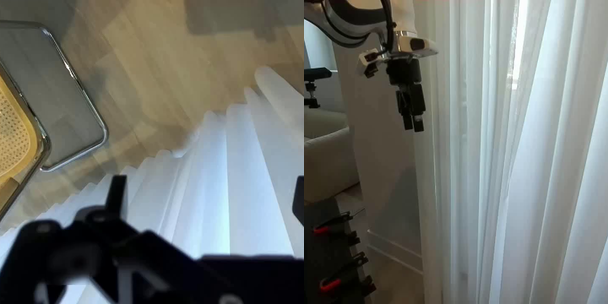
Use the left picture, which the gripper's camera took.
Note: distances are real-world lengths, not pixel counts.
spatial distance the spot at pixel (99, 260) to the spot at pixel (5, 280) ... 3.6 cm.
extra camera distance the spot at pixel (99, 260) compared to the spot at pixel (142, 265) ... 2.8 cm.
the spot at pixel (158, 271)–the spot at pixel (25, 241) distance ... 4.7 cm.
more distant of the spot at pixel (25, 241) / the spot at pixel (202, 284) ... The spot at pixel (25, 241).
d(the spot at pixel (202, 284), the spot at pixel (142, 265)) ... 1.9 cm.
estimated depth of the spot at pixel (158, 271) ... 8.2 cm.
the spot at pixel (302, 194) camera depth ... 15.2 cm.
